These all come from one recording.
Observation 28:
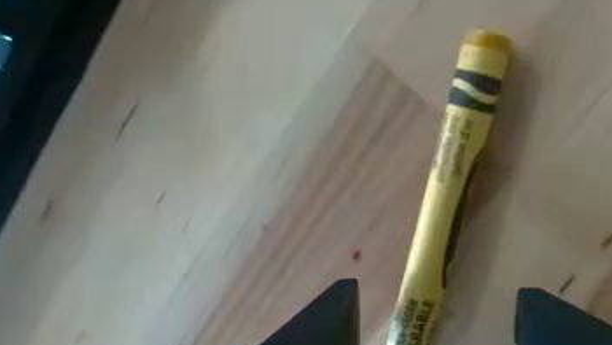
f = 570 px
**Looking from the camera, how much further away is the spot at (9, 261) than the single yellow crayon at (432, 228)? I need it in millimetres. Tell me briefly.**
Estimated 63 millimeters.

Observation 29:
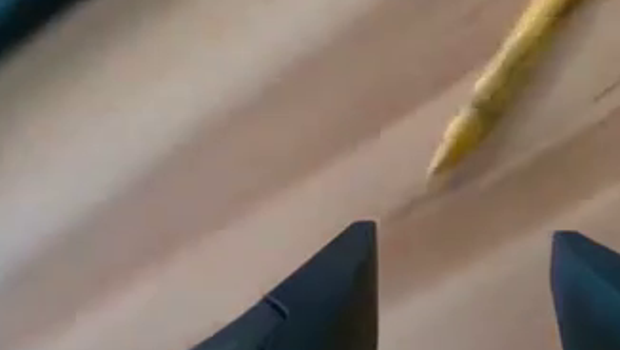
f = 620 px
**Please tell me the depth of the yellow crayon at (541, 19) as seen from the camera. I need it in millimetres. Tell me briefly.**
The yellow crayon at (541, 19) sits about 153 millimeters away.

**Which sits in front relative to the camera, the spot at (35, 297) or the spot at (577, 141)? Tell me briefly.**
Going with the spot at (577, 141).

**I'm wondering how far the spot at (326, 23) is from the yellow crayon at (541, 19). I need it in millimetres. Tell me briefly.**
Estimated: 64 millimeters.

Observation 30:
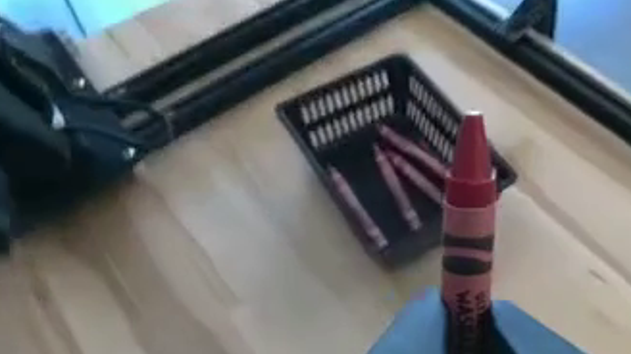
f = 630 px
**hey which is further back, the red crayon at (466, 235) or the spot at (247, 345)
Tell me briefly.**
The spot at (247, 345) is further.

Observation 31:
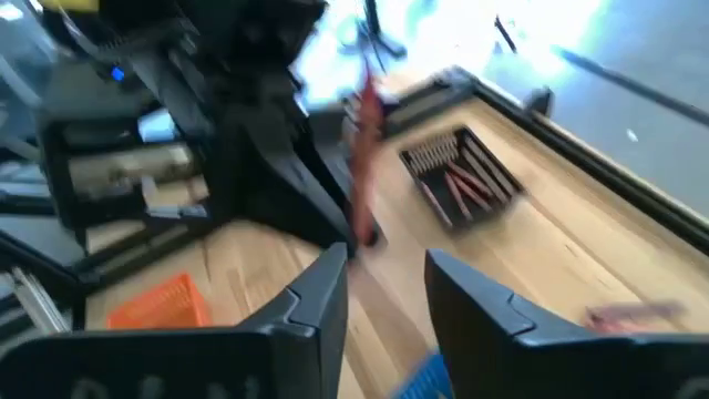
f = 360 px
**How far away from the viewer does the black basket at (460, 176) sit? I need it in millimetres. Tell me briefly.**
Depth: 533 millimeters.

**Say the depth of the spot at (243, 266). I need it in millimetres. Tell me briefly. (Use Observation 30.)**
I'd estimate 455 millimeters.

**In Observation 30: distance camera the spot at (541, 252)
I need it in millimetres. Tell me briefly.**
Its depth is about 414 millimeters.

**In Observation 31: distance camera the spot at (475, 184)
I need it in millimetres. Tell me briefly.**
Around 514 millimeters.

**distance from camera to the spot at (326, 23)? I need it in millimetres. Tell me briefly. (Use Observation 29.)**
I'd estimate 186 millimeters.

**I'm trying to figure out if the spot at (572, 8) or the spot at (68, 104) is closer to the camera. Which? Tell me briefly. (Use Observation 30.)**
The spot at (68, 104) is nearer.

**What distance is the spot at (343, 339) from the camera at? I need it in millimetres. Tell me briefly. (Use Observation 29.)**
Estimated at 73 millimeters.

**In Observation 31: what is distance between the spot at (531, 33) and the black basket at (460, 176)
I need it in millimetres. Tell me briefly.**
2263 millimeters or so.

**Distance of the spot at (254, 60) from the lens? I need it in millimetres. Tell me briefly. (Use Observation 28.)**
125 millimeters, roughly.

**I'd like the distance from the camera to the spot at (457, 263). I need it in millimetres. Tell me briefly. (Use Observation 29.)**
Somewhere near 162 millimeters.

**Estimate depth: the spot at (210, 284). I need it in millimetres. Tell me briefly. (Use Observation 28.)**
About 135 millimeters.

